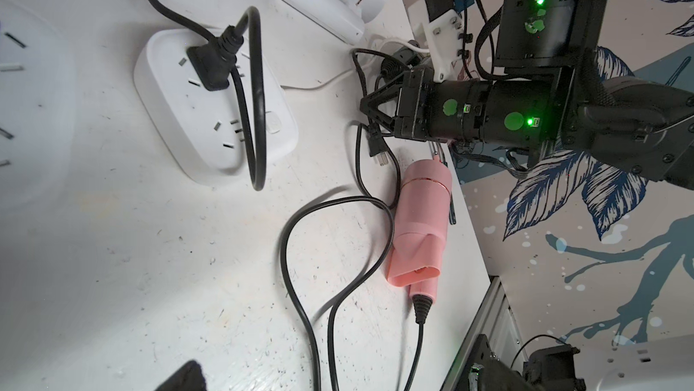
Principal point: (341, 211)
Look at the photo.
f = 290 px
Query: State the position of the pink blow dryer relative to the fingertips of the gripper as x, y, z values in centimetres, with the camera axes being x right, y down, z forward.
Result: (9.3, -4.1, 24.0)
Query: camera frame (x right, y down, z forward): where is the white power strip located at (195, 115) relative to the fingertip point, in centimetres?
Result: (-9.3, -10.6, 8.9)
